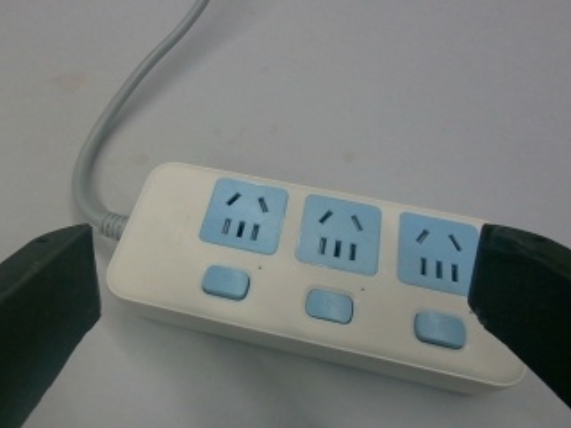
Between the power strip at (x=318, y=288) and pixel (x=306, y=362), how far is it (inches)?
1.5 inches
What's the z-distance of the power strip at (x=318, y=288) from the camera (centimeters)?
15.9 centimeters
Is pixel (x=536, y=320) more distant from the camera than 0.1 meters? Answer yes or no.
No
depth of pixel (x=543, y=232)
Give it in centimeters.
21.5 centimeters
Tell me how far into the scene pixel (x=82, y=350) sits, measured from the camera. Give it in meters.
0.166 meters
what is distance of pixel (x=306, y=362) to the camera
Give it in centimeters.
17.2 centimeters
